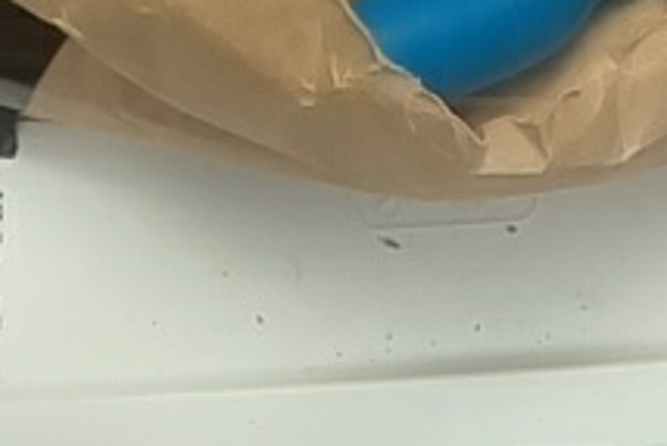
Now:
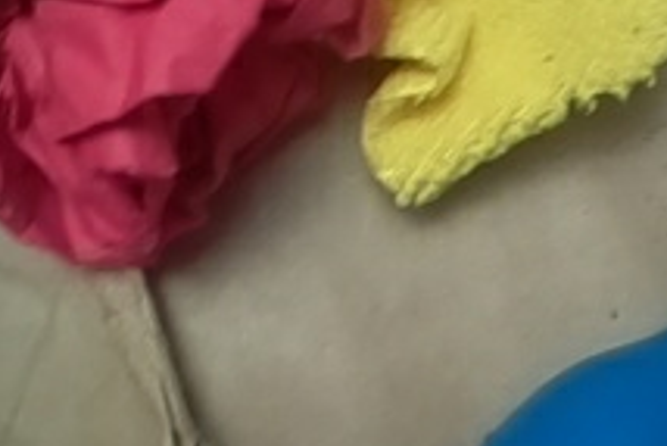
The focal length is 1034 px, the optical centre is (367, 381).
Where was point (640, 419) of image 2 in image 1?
out of view
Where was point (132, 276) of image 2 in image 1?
out of view
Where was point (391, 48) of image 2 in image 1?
out of view
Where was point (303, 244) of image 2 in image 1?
out of view
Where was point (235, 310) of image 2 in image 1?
out of view
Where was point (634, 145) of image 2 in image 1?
out of view
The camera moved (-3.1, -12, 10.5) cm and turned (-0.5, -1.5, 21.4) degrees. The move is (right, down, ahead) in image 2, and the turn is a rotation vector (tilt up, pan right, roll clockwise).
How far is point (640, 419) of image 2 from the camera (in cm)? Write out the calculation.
Same point in image 1: out of view, so can't triangulate
Depth: about 14.7 cm
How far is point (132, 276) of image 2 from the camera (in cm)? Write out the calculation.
Same point in image 1: out of view, so can't triangulate
Depth: about 16.0 cm
